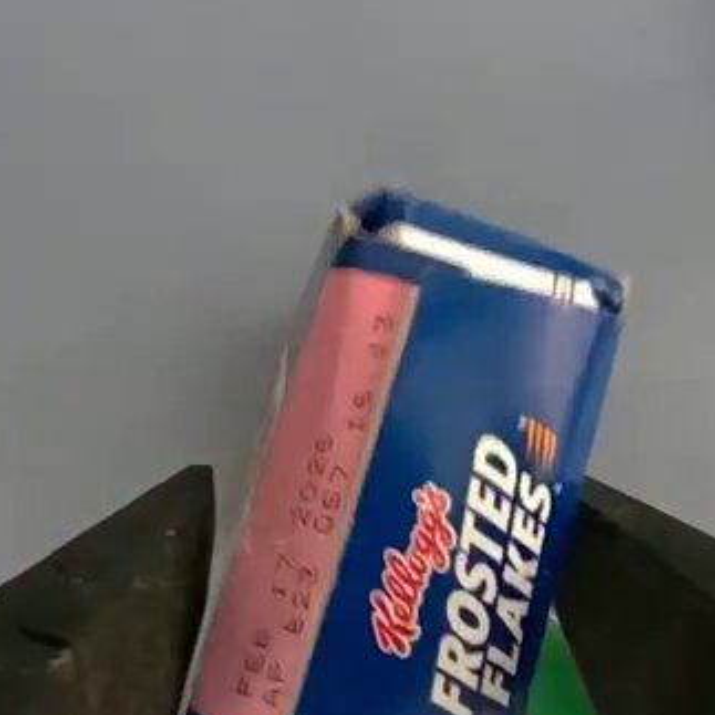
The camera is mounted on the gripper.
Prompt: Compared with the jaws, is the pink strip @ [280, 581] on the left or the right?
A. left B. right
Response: A. left

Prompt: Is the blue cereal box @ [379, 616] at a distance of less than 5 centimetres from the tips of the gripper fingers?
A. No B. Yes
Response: B. Yes

